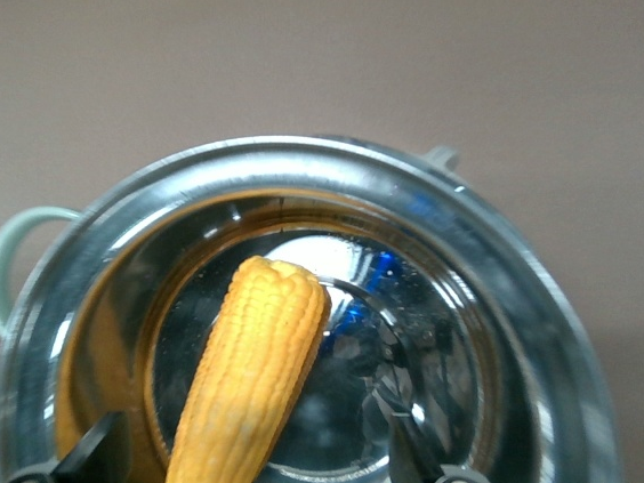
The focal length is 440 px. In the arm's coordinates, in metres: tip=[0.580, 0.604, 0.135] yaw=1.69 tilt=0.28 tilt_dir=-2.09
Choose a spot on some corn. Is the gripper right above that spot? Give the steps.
Corn: pixel (251, 378)
Going straight down, the gripper lands at: (283, 403)
Offset right in the picture ~ -0.013 m
Offset up in the picture ~ 0.012 m
Picture right, in the arm's axes = (cos(yaw), sin(yaw)) = (cos(1.69), sin(1.69)) = (-0.119, 0.993)
Picture up, in the arm's axes = (-sin(yaw), cos(yaw)) = (-0.993, -0.119)
Move = offset right * picture right + offset up * picture up = -0.013 * (-0.119, 0.993) + 0.012 * (-0.993, -0.119) = (-0.010, -0.014) m
Goal = tip + move = (0.580, 0.604) + (-0.010, -0.014) = (0.570, 0.590) m
Length of the move = sqrt((-0.010)**2 + (-0.014)**2) = 0.017 m
Lined up (within 0.02 m)? 0.017 < 0.02, so yes
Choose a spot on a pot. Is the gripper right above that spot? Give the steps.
Pot: pixel (302, 153)
Going straight down, the gripper lands at: (283, 403)
Offset right in the picture ~ 0.016 m
Offset up in the picture ~ 0.101 m
Picture right, in the arm's axes = (cos(yaw), sin(yaw)) = (cos(1.69), sin(1.69)) = (-0.119, 0.993)
Picture up, in the arm's axes = (-sin(yaw), cos(yaw)) = (-0.993, -0.119)
Move = offset right * picture right + offset up * picture up = 0.016 * (-0.119, 0.993) + 0.101 * (-0.993, -0.119) = (-0.102, 0.004) m
Goal = tip + move = (0.580, 0.604) + (-0.102, 0.004) = (0.478, 0.608) m
Length of the move = sqrt((-0.102)**2 + 0.004**2) = 0.102 m
Lined up (within 0.02 m)? 0.102 >= 0.02, so no
